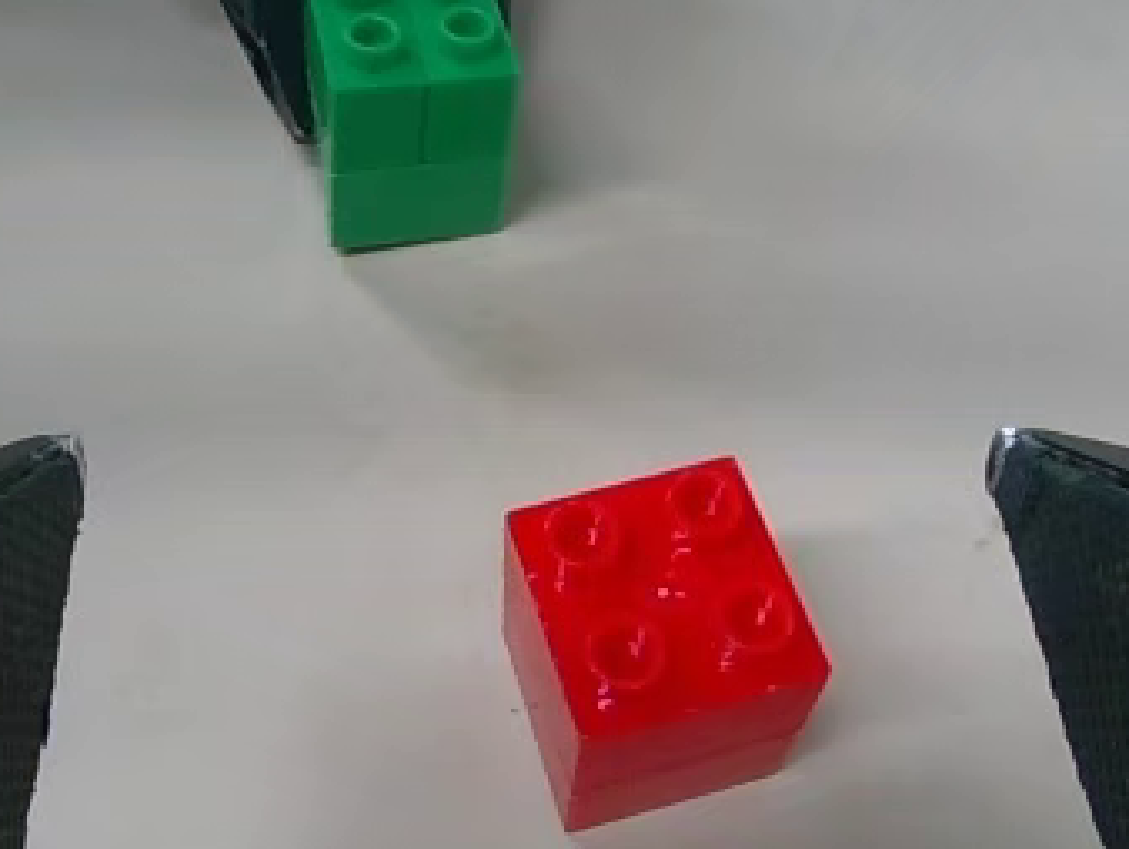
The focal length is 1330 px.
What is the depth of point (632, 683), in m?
0.15
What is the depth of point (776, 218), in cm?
23.5
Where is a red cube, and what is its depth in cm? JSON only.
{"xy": [673, 666], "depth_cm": 15.2}
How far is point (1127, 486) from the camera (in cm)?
8.5
